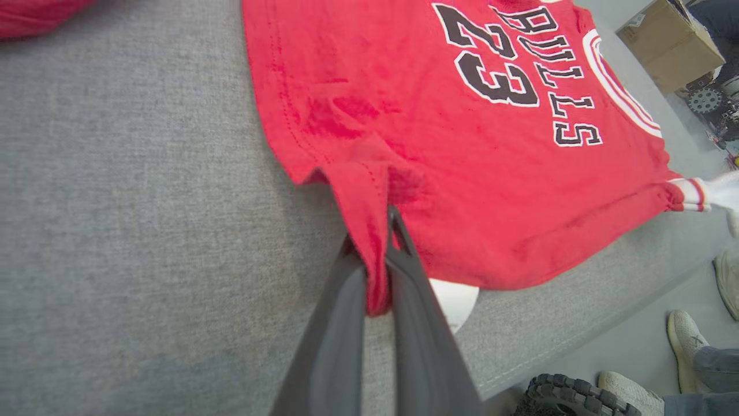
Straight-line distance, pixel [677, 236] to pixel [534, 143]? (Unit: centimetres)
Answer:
approx 22.0 centimetres
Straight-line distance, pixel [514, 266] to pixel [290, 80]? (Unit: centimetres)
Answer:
approx 15.8 centimetres
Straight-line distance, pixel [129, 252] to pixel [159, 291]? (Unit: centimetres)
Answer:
approx 1.6 centimetres
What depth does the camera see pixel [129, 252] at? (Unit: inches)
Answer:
Estimated at 3.6 inches.
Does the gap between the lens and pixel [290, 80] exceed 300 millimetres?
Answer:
no
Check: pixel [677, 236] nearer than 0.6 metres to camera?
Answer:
yes
